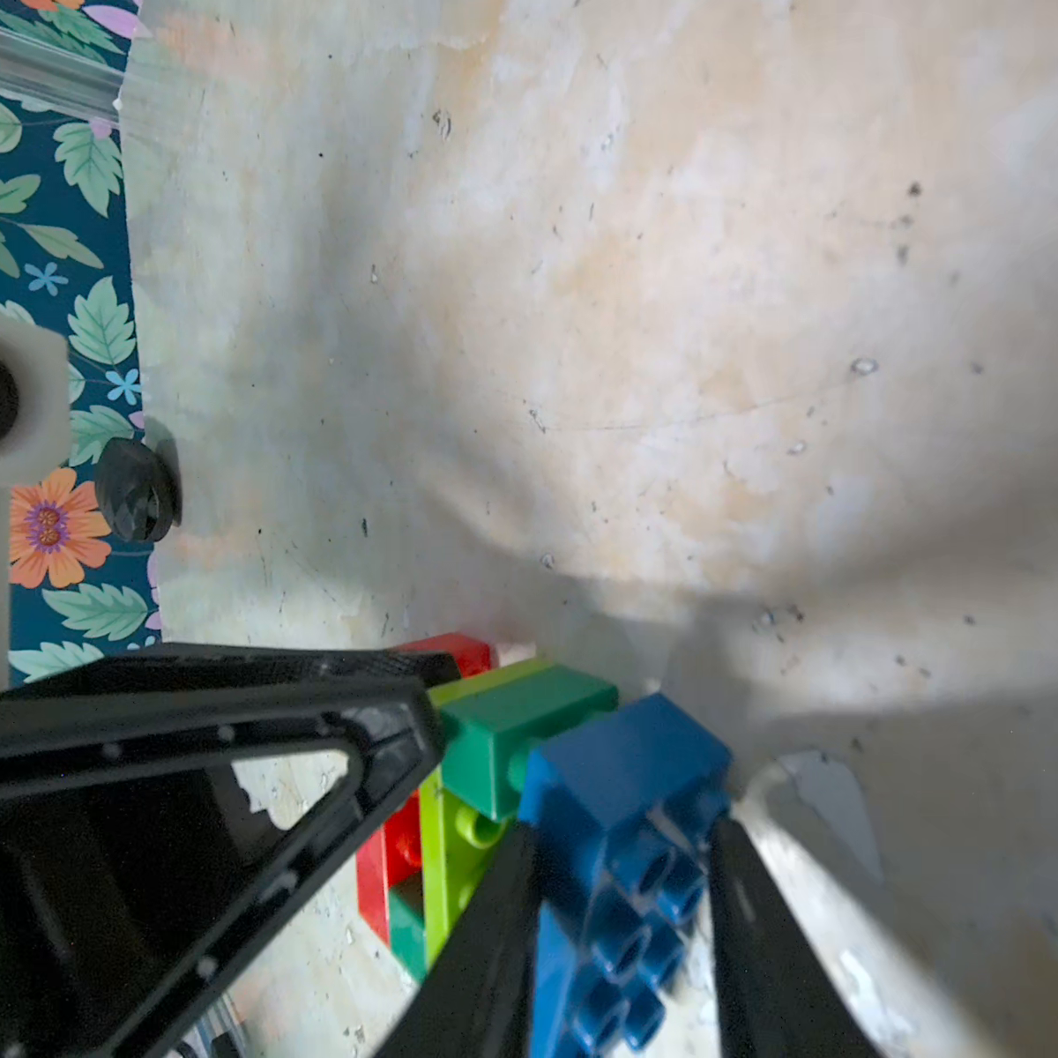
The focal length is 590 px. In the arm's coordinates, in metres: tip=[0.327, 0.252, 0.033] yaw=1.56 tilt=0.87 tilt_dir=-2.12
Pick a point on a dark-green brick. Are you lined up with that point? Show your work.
Dark-green brick: pixel (524, 725)
Where the gripper would land, going straight down: (613, 853)
Error right in the image ~ -0.023 m
Error up in the image ~ 0.013 m
Image right, in the arm's axes = (cos(yaw), sin(yaw)) = (cos(1.56), sin(1.56)) = (0.011, 1.000)
Image up, in the arm's axes = (-sin(yaw), cos(yaw)) = (-1.000, 0.011)
Move = error right * image right + error up * image up = -0.023 * (0.011, 1.000) + 0.013 * (-1.000, 0.011) = (-0.013, -0.023) m
Target = tip + move = (0.327, 0.252) + (-0.013, -0.023) = (0.314, 0.229) m
Length of the move = sqrt((-0.013)**2 + (-0.023)**2) = 0.026 m
Lined up (within 0.02 m)? 0.026 >= 0.02, so no
